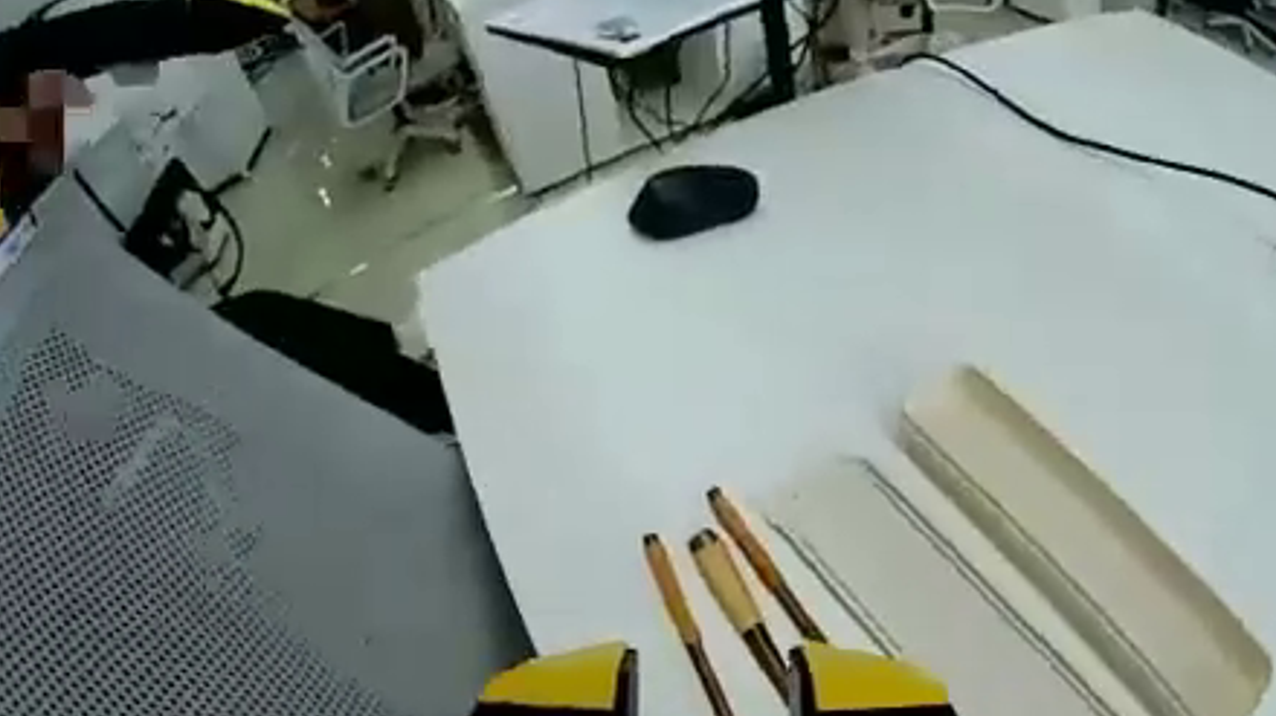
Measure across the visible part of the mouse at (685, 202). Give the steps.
Physical size ≈ 9.1 cm
Endpoints: (633, 202), (755, 202)
Apparent size = 755 - 633 = 122 px
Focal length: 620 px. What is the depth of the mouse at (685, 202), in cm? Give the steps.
Depth = focal length × physical size / apparent size = 620 × 9.1 / 122 = 46.2 cm
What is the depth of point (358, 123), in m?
2.233
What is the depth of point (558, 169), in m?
2.083
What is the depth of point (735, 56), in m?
2.062
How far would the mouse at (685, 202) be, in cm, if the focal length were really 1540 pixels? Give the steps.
Depth = focal length × physical size / apparent size = 1540 × 9.1 / 122 = 114.9 cm
